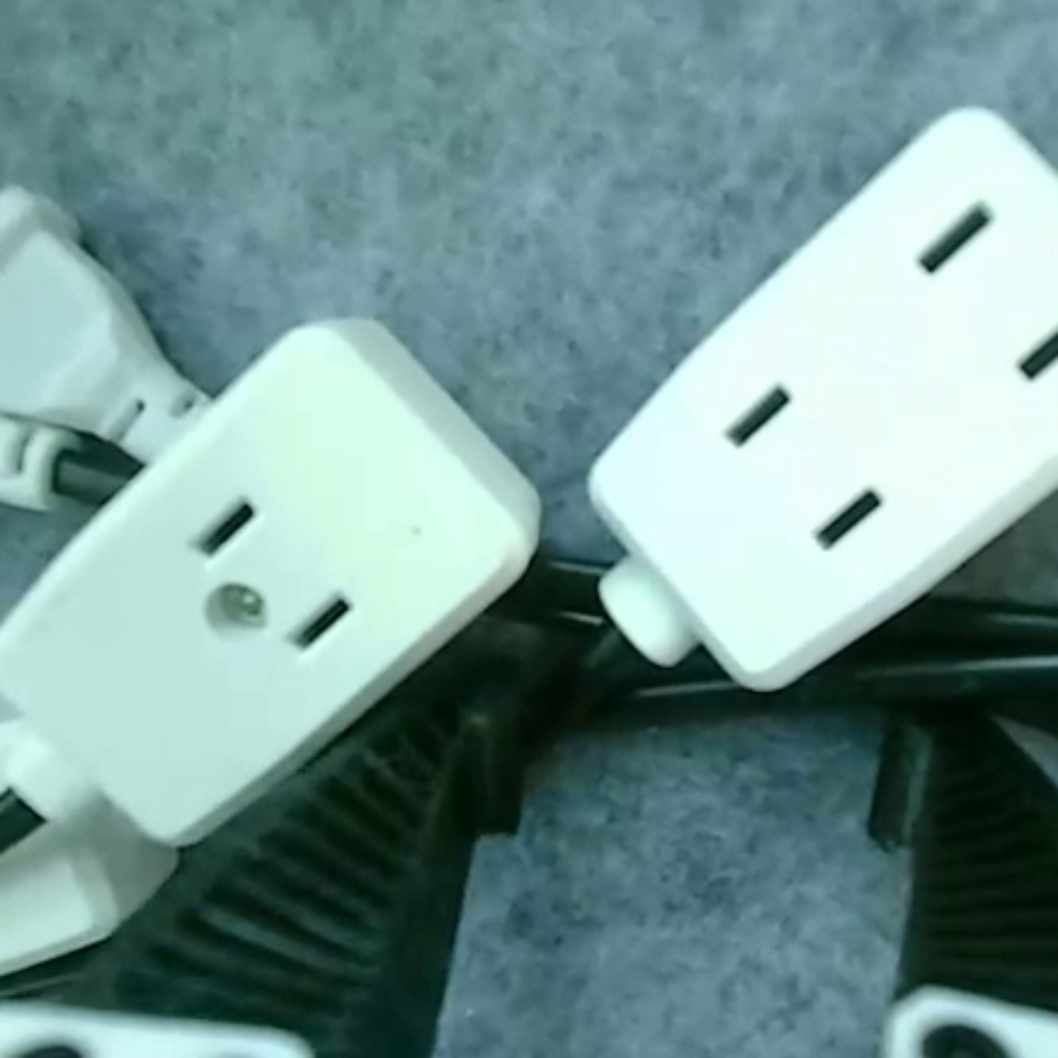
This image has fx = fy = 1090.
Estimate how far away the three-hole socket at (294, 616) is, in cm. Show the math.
Actual size ≈ 3.7 cm
Edge pixels: (149, 467), (375, 700)
Size in pixels = √((375 - 149)² + (700 - 467)²) = 325 px
Distance = focal length × actual size / size in pixels = 1090 × 3.7 / 325 = 12.4 cm
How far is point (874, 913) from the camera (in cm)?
16.2
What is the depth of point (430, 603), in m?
0.122
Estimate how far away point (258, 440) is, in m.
0.122
